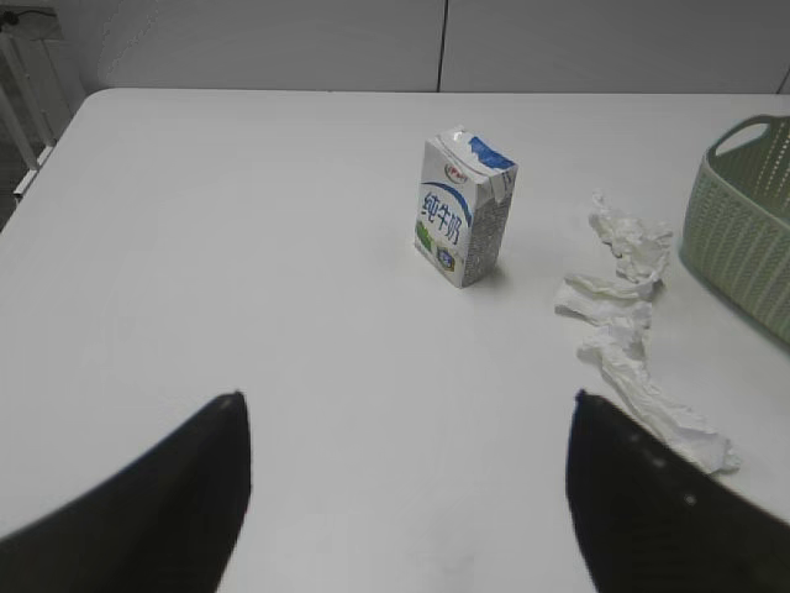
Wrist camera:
Tell me the sideways offset of the basket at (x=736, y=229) relative to the end effector. (Unit: millimeters)
right 241
Would a 200 mm advance of the TCP along its approach vector fall short of the basket? Return a boolean.
True
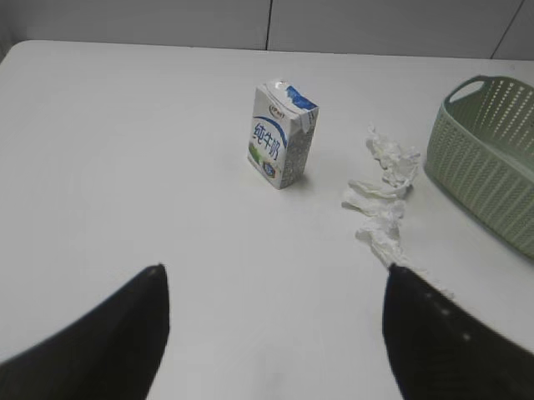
Tell me the sideways offset of the basket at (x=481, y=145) relative to the end effector. (Unit: millimeters)
right 214
Would a 660 mm advance of the TCP along its approach vector fall short of the basket? Return a boolean.
False
